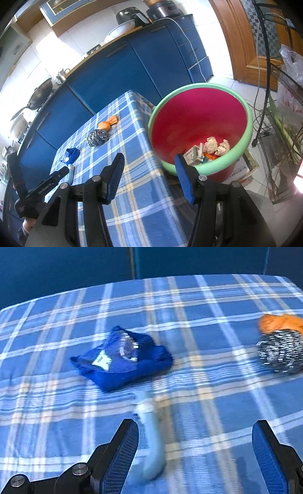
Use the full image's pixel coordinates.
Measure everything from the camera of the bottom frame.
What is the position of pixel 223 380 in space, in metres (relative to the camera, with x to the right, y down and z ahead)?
(0.066, 0.009, 0.203)

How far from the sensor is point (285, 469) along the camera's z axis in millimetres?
68

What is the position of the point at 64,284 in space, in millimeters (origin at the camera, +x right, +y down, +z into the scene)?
(-225, -205, 512)

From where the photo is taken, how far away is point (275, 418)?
6.57 inches

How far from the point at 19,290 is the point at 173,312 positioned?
421 mm

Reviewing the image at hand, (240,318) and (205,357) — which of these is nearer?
(205,357)

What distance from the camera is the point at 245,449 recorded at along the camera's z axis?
0.155 m

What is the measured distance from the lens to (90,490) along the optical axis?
73mm

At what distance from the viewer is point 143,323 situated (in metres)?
0.281

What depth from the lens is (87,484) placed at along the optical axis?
0.245 ft

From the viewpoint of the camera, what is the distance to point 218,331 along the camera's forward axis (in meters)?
0.254

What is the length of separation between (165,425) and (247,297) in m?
0.236

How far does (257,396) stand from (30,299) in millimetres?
548

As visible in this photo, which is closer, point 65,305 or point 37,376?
point 37,376

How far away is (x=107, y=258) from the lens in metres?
0.509

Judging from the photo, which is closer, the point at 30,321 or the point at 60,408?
the point at 60,408

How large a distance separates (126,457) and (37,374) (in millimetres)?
189
